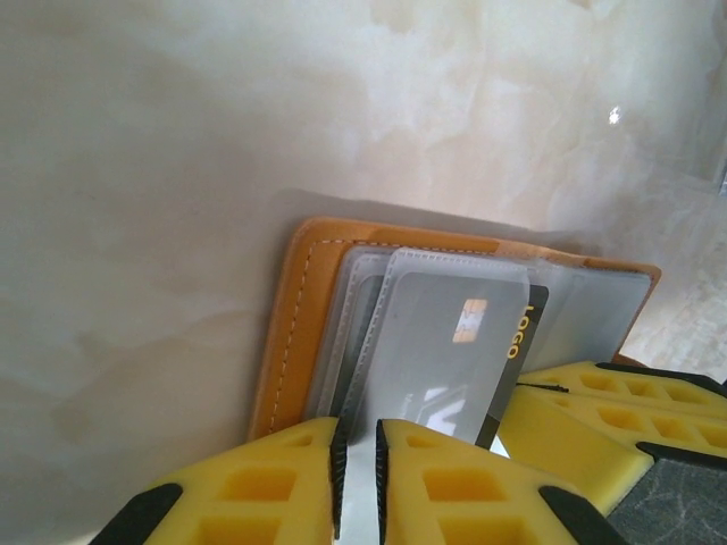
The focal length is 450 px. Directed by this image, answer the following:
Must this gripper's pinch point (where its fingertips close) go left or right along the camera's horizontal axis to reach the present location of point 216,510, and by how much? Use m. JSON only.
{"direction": "left", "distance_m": 0.019}

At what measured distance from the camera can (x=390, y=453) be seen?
7.4 cm

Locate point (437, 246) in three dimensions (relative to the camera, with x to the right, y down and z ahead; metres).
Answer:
(0.017, -0.006, 0.094)

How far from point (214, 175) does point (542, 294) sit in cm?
8.7

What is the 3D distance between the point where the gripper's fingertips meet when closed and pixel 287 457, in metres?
0.03

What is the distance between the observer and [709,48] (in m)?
0.15

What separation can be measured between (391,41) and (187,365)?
6.6cm

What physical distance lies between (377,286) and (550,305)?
63mm

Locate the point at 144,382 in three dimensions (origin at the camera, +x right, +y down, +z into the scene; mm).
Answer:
(-35, 18, 74)

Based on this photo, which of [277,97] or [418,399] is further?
[418,399]

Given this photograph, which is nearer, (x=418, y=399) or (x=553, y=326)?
(x=418, y=399)

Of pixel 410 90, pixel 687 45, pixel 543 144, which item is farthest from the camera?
pixel 687 45

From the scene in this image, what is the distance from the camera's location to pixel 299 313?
80 millimetres

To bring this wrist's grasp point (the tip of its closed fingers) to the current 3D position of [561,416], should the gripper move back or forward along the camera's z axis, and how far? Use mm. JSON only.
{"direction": "forward", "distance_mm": 22}

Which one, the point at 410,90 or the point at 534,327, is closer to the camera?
the point at 410,90

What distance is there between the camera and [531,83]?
10.3 cm

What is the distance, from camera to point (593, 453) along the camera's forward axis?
10.8 cm

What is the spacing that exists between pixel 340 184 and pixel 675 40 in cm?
12.6

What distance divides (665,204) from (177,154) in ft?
0.63

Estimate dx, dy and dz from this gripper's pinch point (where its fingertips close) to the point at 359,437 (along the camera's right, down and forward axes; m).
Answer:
(0.000, 0.001, 0.002)

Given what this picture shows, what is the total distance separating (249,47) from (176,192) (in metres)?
0.02

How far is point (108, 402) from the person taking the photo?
0.07 m

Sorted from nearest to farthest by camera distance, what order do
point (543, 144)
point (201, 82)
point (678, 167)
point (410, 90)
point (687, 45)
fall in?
point (201, 82) → point (410, 90) → point (543, 144) → point (687, 45) → point (678, 167)

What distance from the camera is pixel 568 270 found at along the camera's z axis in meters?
0.12

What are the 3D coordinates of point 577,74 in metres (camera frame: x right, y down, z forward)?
(0.056, -0.051, 0.112)

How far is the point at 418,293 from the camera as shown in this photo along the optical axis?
3.54 inches

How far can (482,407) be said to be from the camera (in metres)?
0.12
